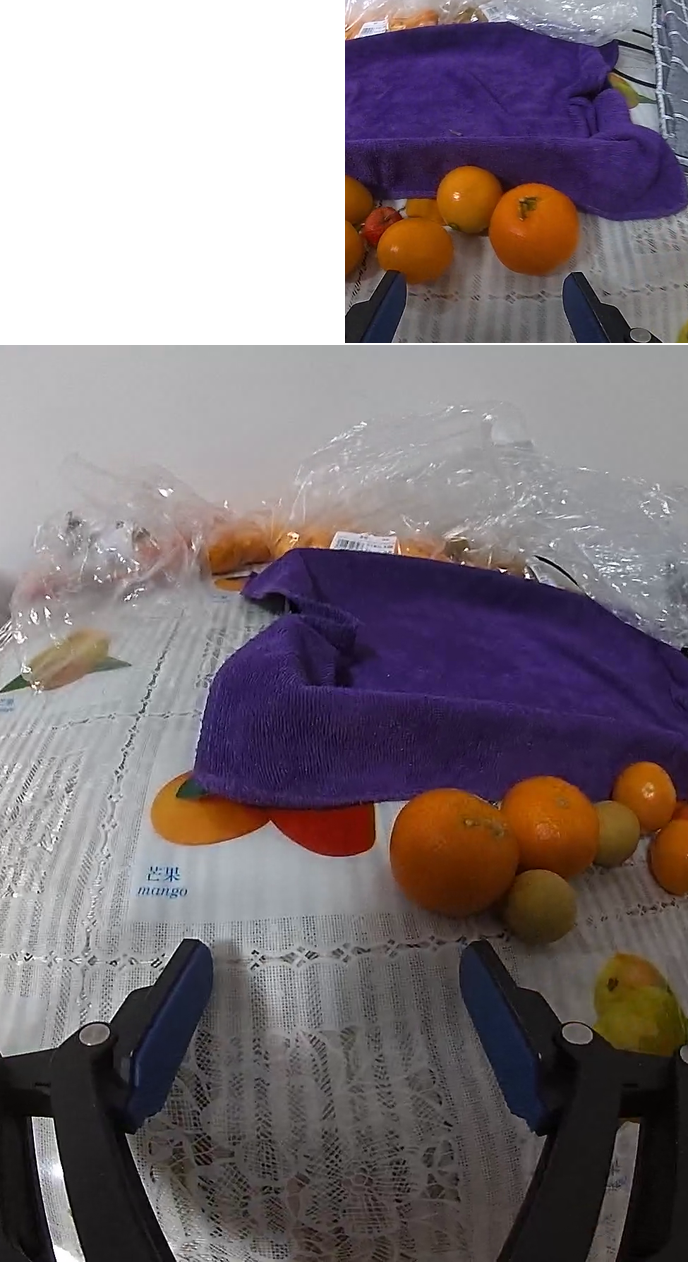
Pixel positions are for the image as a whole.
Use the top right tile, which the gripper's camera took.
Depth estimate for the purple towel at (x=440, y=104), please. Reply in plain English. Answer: The distance between the camera and the purple towel at (x=440, y=104) comes out to 23.3 cm.
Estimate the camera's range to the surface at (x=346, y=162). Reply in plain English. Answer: The distance between the lens and the surface at (x=346, y=162) is 15.3 cm.
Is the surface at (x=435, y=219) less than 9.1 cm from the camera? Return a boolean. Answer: false
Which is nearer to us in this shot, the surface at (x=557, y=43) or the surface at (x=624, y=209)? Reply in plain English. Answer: For the surface at (x=557, y=43) versus the surface at (x=624, y=209), closer to the camera is the surface at (x=624, y=209).
